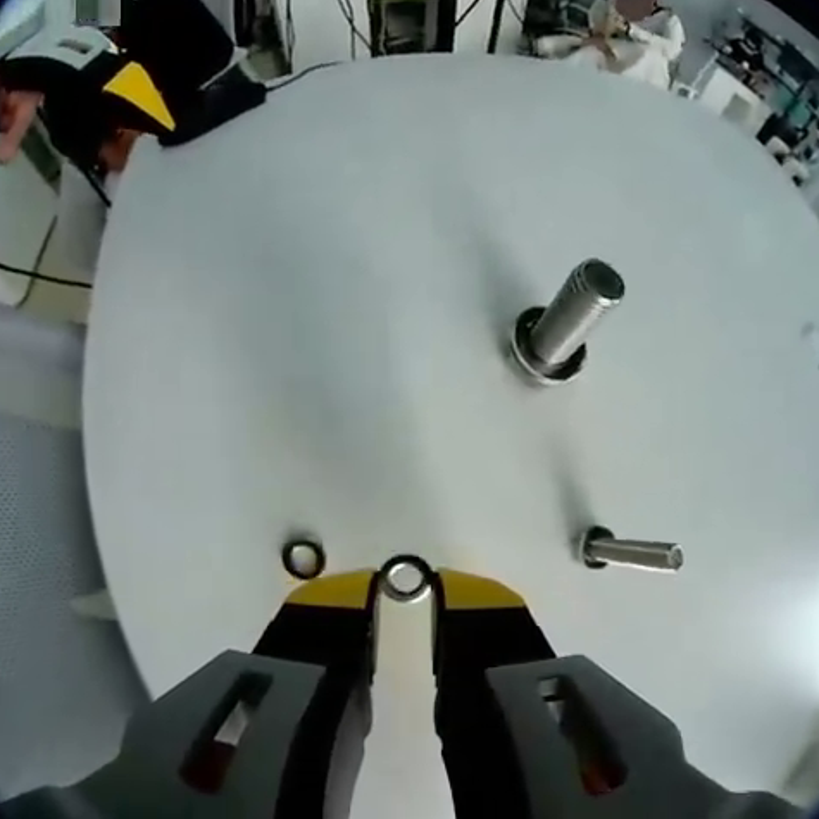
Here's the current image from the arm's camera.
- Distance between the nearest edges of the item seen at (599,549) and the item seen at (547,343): 6.3 centimeters
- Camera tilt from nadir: 15 deg
